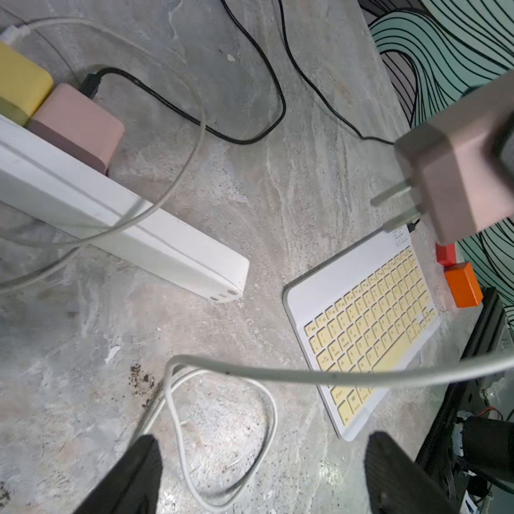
Q: how far are the fingertips from the white power strip? A rough figure will do. Answer in a sentence.

From the fingertips, the distance to the white power strip comes to 12 cm.

depth from camera for the pink charger block at (68, 120)
A rough figure will do. Answer in a sentence.

The pink charger block at (68, 120) is at a depth of 18 cm.

From the camera, how far is the yellow keyboard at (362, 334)? A rough figure will do. Answer in a sentence.

Measured from the camera, the yellow keyboard is 33 cm away.

Is the yellow keyboard to the gripper's left or to its right? Answer in a sentence.

To reach the yellow keyboard, the hand has to go right.

Sideways move to line up with the pink charger block at (68, 120), please. A rough figure will do. Answer in a sentence.

The off-center distance of the pink charger block at (68, 120) from the gripper centerline is 11 cm to the left.

Up or down from the gripper's aim in the wrist cam: how far to the pink charger block at (68, 120)? A rough figure will do. Answer in a sentence.

The vertical component of the pink charger block at (68, 120)'s offset from the gripper axis, in the wrist image, is 8 cm up.

